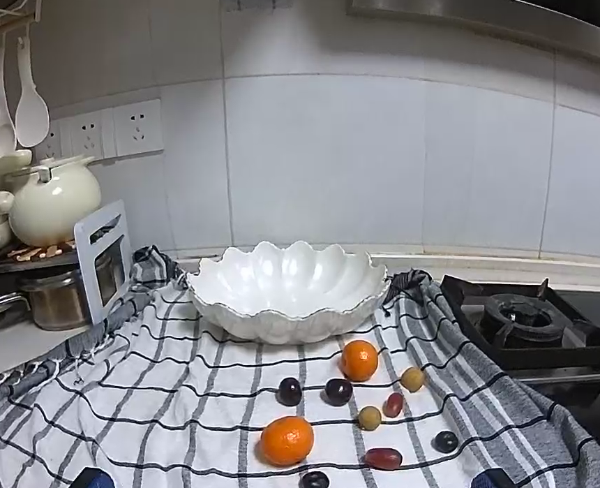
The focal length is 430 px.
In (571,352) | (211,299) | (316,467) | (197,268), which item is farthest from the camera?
(197,268)

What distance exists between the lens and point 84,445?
0.350 m

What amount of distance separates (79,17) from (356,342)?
717mm

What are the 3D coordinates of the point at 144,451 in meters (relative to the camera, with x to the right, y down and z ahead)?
(-0.147, 0.187, 0.346)

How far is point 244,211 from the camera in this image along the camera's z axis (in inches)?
29.29

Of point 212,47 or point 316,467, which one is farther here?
point 212,47

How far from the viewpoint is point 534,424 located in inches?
13.89

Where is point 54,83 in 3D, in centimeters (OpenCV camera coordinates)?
(-43.2, -32.0, 65.6)

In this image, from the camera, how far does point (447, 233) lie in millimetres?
762

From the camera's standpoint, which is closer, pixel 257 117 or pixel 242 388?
pixel 242 388

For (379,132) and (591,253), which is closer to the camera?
(379,132)

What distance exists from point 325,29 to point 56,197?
0.492m

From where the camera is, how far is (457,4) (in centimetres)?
54.8

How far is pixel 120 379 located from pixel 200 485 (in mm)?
212

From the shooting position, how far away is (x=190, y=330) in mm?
587

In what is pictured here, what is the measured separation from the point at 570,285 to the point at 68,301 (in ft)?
3.049

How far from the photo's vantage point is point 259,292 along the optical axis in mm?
679

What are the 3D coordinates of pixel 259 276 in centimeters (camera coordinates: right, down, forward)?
(-6.5, 5.3, 70.1)

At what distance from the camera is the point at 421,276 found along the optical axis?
66.5 centimetres

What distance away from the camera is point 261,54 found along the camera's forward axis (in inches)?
26.23

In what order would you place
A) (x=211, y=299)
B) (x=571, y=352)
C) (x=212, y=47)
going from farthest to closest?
(x=212, y=47) > (x=211, y=299) > (x=571, y=352)

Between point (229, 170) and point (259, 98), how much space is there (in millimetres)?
135

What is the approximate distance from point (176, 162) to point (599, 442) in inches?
28.71
